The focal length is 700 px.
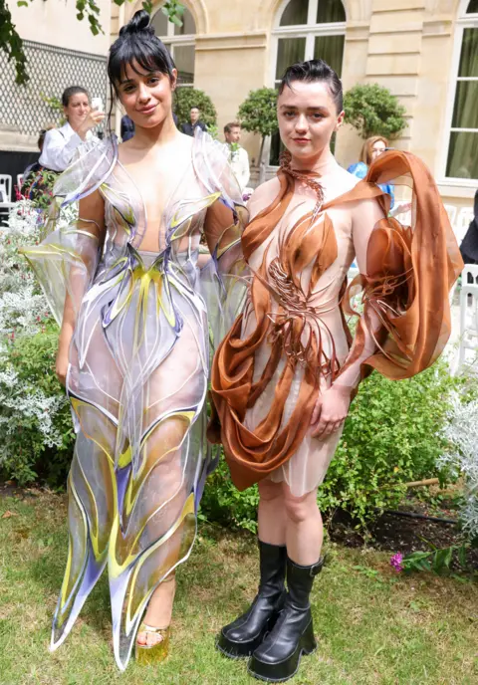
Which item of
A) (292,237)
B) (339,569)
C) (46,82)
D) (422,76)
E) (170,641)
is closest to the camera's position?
(292,237)

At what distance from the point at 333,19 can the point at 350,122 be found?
92.3 inches

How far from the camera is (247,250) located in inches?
85.0

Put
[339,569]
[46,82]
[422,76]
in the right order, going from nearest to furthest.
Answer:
[339,569]
[422,76]
[46,82]

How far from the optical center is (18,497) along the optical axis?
347 centimetres

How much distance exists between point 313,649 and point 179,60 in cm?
1437

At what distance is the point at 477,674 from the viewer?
7.77ft

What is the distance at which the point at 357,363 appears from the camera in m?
2.05

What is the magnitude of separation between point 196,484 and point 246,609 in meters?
0.65

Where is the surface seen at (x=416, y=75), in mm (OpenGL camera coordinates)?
(2853, 4291, -11219)

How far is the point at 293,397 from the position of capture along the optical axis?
211 cm

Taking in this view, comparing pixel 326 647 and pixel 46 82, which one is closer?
pixel 326 647

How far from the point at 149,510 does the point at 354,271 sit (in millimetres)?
3601

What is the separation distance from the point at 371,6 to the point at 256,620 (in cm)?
1151

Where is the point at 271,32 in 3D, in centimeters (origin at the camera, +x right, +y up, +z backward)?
(60, 578, -1302)

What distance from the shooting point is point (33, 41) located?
15562 mm

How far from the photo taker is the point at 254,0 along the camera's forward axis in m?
12.9

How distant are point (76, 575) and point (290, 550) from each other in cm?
72

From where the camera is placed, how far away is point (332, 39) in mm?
12633

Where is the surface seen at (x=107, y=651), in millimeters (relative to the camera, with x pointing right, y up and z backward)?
(-449, -1051, -2377)

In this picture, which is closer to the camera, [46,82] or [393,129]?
[393,129]

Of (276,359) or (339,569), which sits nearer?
(276,359)

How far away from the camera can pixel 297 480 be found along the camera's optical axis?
2.15m
